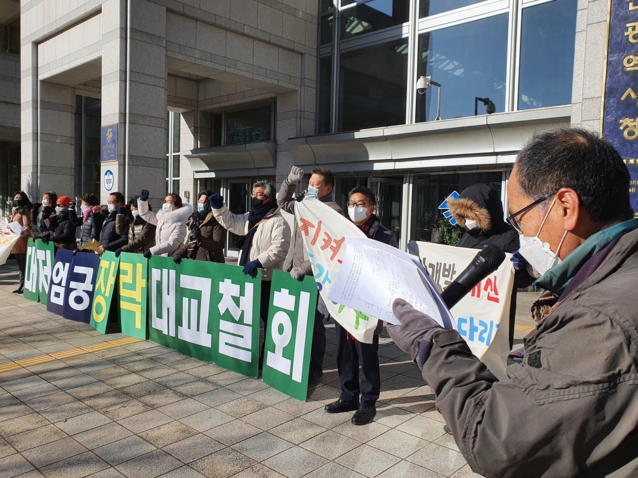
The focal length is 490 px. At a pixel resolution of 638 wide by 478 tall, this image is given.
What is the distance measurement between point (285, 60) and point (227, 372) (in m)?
10.1

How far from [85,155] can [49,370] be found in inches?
651

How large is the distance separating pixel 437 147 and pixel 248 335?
7.23 metres

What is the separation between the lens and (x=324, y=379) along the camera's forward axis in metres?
4.99

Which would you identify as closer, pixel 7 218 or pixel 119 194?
pixel 119 194

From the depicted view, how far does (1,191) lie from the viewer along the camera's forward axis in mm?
26995

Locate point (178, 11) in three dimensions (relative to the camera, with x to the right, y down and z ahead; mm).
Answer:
(-3150, -5097, 11069)

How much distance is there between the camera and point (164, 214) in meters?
7.00

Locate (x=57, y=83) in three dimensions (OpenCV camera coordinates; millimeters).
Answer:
(-7306, -4359, 13878)

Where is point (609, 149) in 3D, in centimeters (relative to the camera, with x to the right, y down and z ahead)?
(78, -24, 130)

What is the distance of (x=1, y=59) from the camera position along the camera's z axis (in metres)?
18.5

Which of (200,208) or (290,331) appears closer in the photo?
(290,331)

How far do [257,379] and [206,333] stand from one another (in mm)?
827

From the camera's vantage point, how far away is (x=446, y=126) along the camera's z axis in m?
10.2

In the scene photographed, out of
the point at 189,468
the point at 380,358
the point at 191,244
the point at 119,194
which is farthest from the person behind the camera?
the point at 119,194

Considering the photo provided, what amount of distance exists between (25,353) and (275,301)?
320 centimetres

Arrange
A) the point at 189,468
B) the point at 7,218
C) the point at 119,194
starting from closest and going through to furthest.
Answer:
the point at 189,468 < the point at 119,194 < the point at 7,218

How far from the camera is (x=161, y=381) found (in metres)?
4.85

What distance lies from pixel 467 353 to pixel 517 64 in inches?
404

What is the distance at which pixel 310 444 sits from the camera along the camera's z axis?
357 centimetres

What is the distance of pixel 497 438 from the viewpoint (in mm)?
1071

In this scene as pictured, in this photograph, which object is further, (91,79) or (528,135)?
(91,79)

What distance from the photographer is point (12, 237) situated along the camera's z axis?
9.20 m
